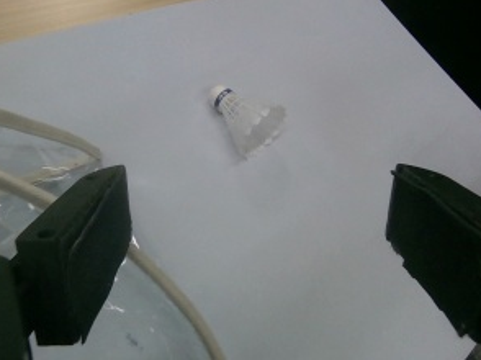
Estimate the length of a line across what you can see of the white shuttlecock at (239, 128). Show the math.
True span ≈ 4.5 cm
Edges: (234, 144), (249, 100)
Span in the image = √((249 − 234)² + (144 − 100)²) = 46 px
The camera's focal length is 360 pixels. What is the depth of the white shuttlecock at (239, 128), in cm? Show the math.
Distance = focal length × true span / span in the image = 360 × 4.5 / 46 = 35.2 cm
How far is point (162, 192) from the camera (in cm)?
33.2
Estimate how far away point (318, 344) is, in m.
0.314
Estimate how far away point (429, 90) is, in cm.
51.0
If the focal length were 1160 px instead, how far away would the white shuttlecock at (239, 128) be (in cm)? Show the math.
Distance = focal length × true span / span in the image = 1160 × 4.5 / 46 = 113.5 cm
